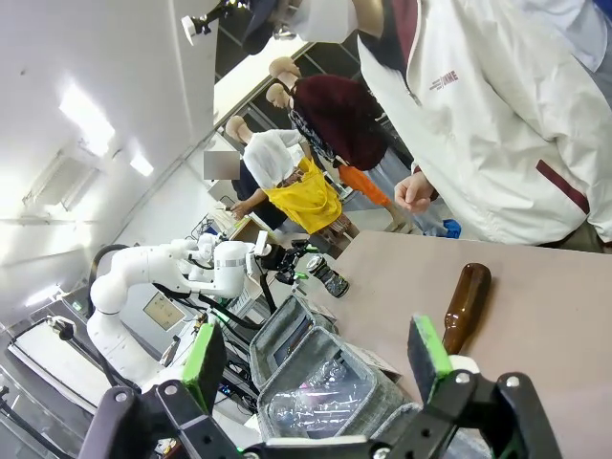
Please compare the brown bottle at (466,306) and point (73,366) and say which is nearer to the camera. Answer in a sentence.
That would be the brown bottle at (466,306).

Please tell me the depth of point (122,104) as seen from the camera. Answer in a sentence.
The camera is 2.56 metres from point (122,104).

Could you estimate how far point (32,175) is from the camera? Answer in a sentence.
It's about 2.00 metres away.

Distance of point (390,90) from the lens? Answer in a sentence.
The depth is 0.61 metres.

Estimate how far from the lens point (75,445) is. Tell me briefly.
Close to 2.36 metres.

